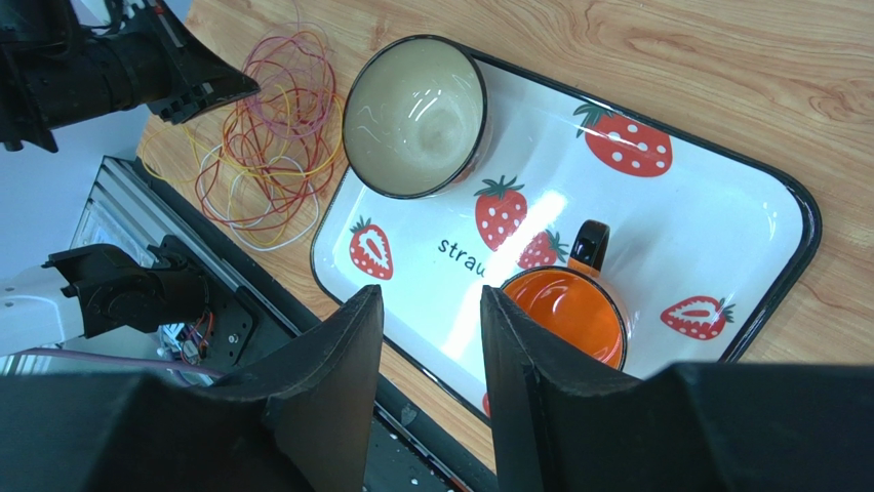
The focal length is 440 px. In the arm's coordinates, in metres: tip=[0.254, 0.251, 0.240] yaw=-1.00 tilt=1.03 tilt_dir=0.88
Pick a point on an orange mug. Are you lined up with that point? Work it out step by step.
Orange mug: at (568, 301)
Going straight down, the gripper lands at: (537, 286)
Offset right in the image ≈ 0.017 m
Offset up in the image ≈ -0.010 m
Image right, in the arm's axes = (cos(yaw), sin(yaw)) = (cos(-1.00), sin(-1.00)) = (0.540, -0.841)
Image up, in the arm's axes = (-sin(yaw), cos(yaw)) = (0.841, 0.540)
Move = offset right × image right + offset up × image up = 0.017 × (0.540, -0.841) + (-0.010) × (0.841, 0.540) = (0.001, -0.020) m
Target = tip + move = (0.254, 0.251) + (0.001, -0.020) = (0.255, 0.231) m
Length of the move = √(0.001² + (-0.020)²) = 0.02002 m
Lined up (within 0.02 m)? 0.02002 ≥ 0.02, so no
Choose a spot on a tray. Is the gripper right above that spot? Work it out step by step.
Tray: at (714, 222)
Going straight down, the gripper lands at: (537, 286)
Offset right in the image ≈ 0.106 m
Offset up in the image ≈ 0.043 m
Image right, in the arm's axes = (cos(yaw), sin(yaw)) = (cos(-1.00), sin(-1.00)) = (0.540, -0.841)
Image up, in the arm's axes = (-sin(yaw), cos(yaw)) = (0.841, 0.540)
Move = offset right × image right + offset up × image up = 0.106 × (0.540, -0.841) + 0.043 × (0.841, 0.540) = (0.093, -0.066) m
Target = tip + move = (0.254, 0.251) + (0.093, -0.066) = (0.347, 0.185) m
Length of the move = √(0.093² + (-0.066)²) = 0.114 m
Lined up (within 0.02 m)? 0.114 ≥ 0.02, so no
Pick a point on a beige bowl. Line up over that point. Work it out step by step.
Beige bowl: at (413, 115)
Going straight down, the gripper lands at: (537, 286)
Offset right in the image ≈ -0.120 m
Offset up in the image ≈ 0.151 m
Image right, in the arm's axes = (cos(yaw), sin(yaw)) = (cos(-1.00), sin(-1.00)) = (0.540, -0.841)
Image up, in the arm's axes = (-sin(yaw), cos(yaw)) = (0.841, 0.540)
Move = offset right × image right + offset up × image up = -0.120 × (0.540, -0.841) + 0.151 × (0.841, 0.540) = (0.062, 0.182) m
Target = tip + move = (0.254, 0.251) + (0.062, 0.182) = (0.316, 0.433) m
Length of the move = √(0.062² + 0.182²) = 0.192 m
Lined up to begin with (within 0.02 m)? 0.192 ≥ 0.02, so no
